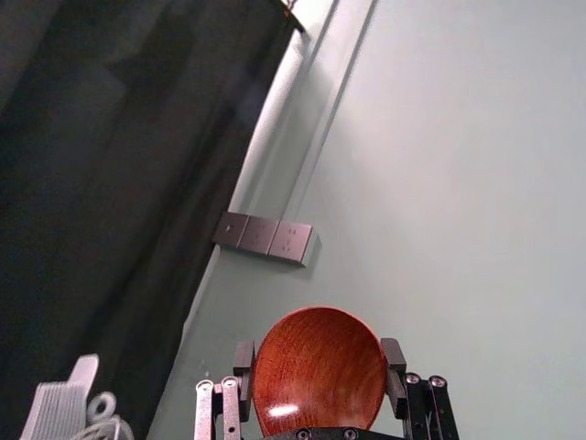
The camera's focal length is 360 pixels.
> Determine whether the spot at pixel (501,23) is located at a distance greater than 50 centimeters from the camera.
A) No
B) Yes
B
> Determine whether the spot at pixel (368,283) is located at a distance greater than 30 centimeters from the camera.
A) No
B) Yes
B
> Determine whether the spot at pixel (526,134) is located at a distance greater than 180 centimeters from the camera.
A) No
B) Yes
A
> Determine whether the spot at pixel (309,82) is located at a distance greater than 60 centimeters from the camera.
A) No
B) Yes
B
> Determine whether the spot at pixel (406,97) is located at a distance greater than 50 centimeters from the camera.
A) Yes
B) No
A
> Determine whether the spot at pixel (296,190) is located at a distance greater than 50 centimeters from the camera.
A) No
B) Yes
B
